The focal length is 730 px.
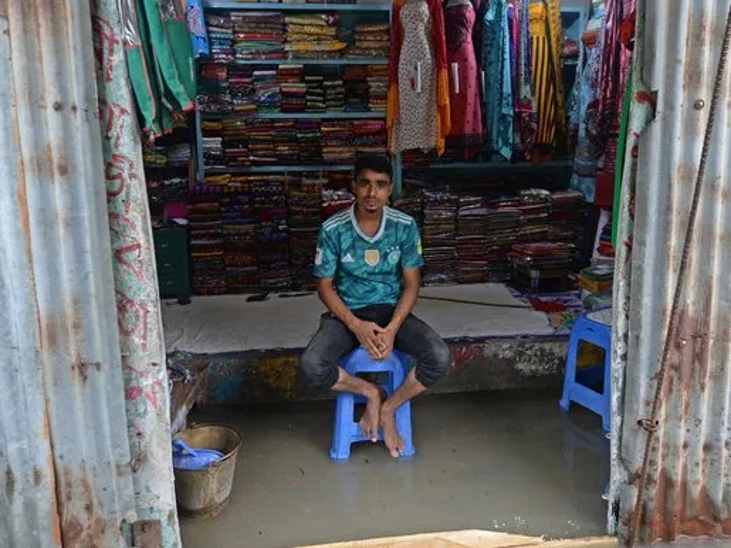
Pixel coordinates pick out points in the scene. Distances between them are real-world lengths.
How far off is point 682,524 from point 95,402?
1.98 meters

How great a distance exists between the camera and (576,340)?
3.66m

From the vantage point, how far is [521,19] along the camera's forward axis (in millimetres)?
4987

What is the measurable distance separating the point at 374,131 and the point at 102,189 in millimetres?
3749

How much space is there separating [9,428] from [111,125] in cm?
94

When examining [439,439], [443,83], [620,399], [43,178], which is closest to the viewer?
[43,178]

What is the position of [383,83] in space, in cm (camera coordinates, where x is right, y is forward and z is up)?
(14, 562, 147)

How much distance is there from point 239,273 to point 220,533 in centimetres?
315

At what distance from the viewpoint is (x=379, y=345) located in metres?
3.22

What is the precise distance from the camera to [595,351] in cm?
400

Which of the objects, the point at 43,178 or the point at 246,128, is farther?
the point at 246,128

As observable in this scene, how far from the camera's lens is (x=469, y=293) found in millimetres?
5208

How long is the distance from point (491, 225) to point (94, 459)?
397 cm

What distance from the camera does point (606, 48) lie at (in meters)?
4.53

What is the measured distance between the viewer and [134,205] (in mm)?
2232

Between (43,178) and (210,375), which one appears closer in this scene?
(43,178)

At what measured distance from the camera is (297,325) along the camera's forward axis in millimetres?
4356

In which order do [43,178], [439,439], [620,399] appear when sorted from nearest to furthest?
[43,178] → [620,399] → [439,439]

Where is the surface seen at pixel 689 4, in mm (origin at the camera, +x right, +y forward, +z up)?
(986, 2206, 819)

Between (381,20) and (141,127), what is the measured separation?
3721 millimetres

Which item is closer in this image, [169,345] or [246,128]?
[169,345]

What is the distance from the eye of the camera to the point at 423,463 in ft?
10.5

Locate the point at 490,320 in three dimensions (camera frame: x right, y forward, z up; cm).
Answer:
(76, 439, -28)
